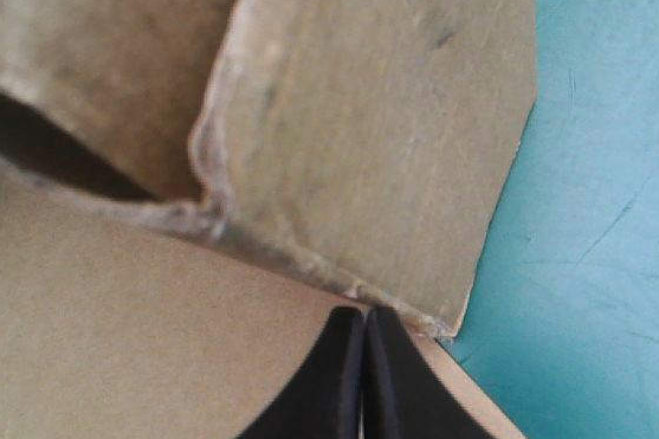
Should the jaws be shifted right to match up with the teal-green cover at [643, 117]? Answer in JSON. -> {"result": true}
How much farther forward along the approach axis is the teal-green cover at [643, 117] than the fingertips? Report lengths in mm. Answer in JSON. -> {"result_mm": 112}
